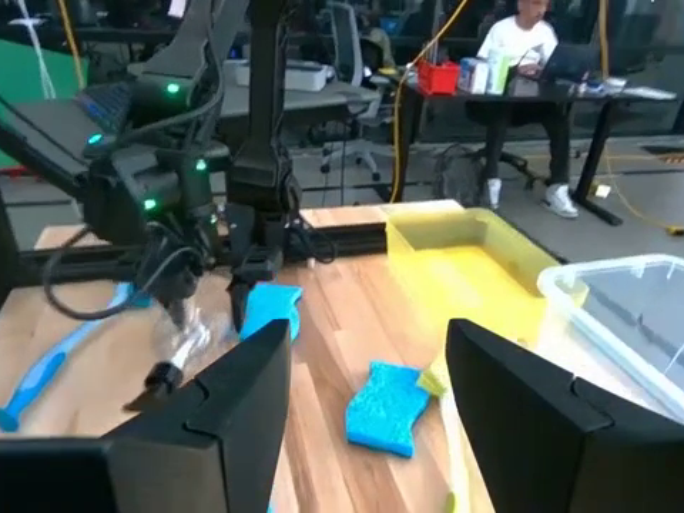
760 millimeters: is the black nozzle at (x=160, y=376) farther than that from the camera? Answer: no
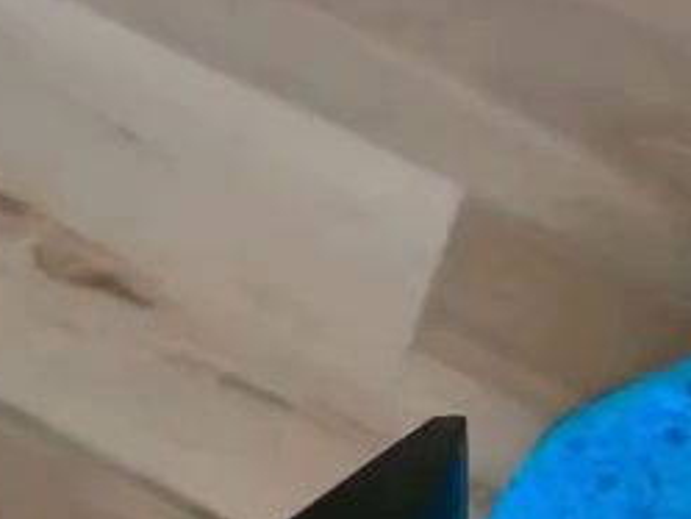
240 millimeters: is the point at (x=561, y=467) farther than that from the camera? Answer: no
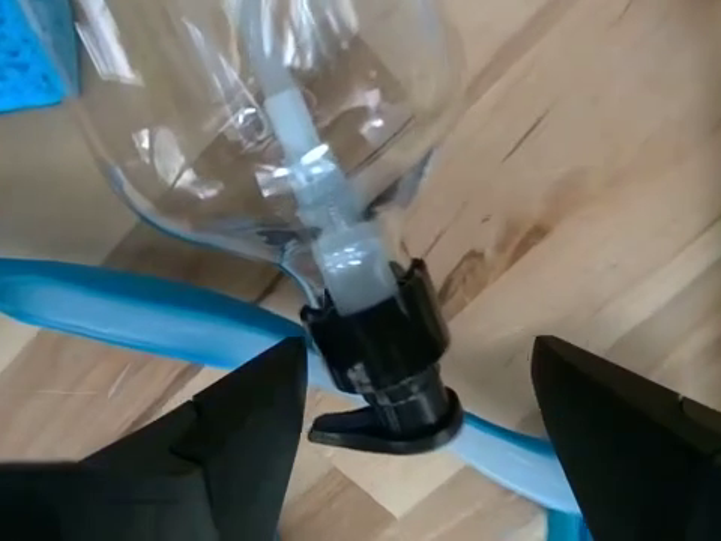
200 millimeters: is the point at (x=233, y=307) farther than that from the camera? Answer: no
